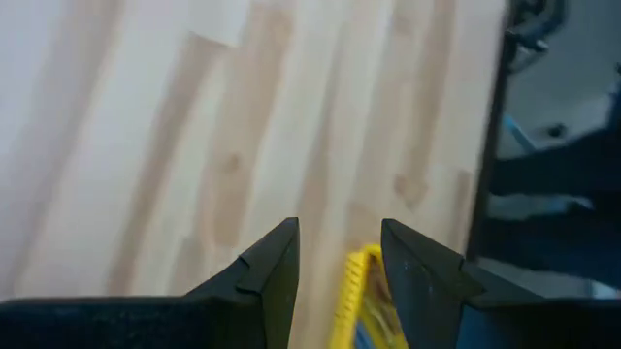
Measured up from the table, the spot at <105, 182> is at 0.0cm.
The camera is 27.5cm above the table.
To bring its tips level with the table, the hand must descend 17.2cm.
